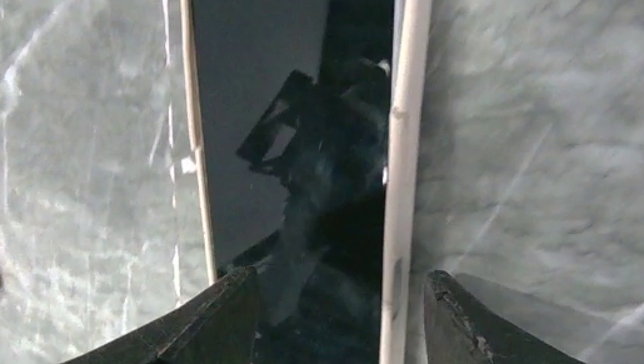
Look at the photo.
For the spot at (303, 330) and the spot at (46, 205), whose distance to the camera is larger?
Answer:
spot at (46, 205)
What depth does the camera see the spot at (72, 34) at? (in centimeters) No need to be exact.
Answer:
23
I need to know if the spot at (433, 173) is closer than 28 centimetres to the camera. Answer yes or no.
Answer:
yes
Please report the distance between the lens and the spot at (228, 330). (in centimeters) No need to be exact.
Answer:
12
